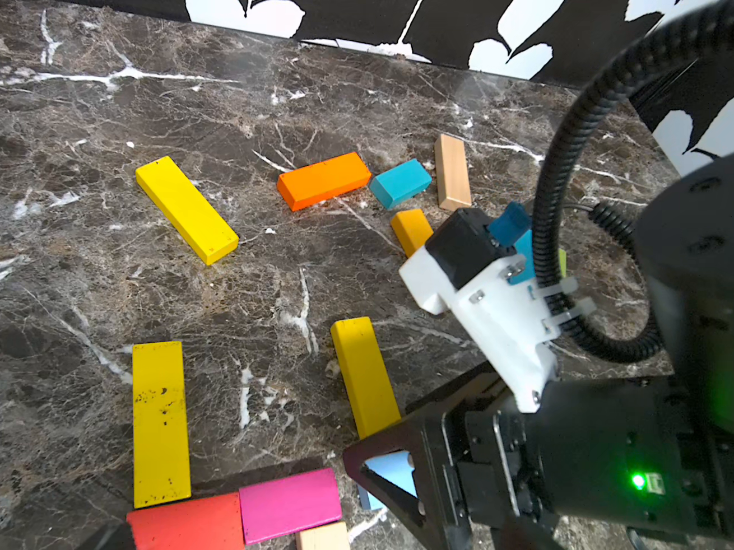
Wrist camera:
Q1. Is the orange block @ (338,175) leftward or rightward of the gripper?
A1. Right

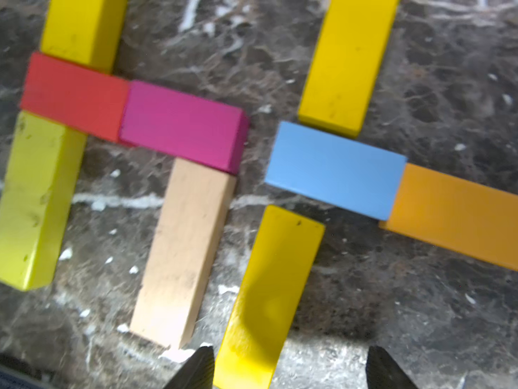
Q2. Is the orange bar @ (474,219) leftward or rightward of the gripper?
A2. Right

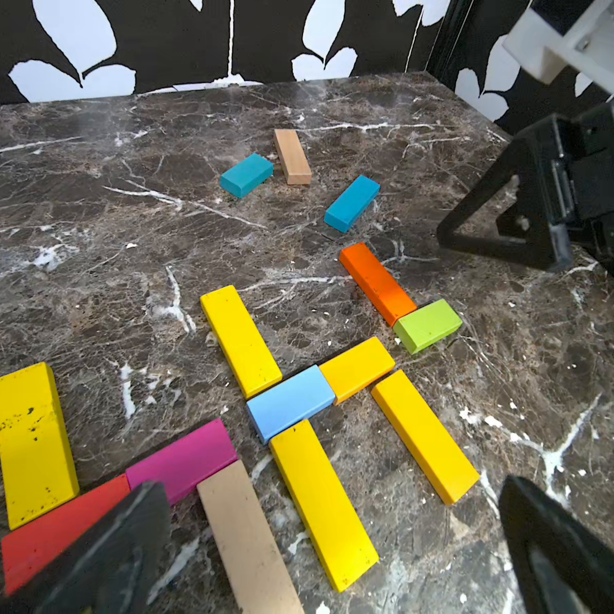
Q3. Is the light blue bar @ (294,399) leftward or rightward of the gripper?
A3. Left

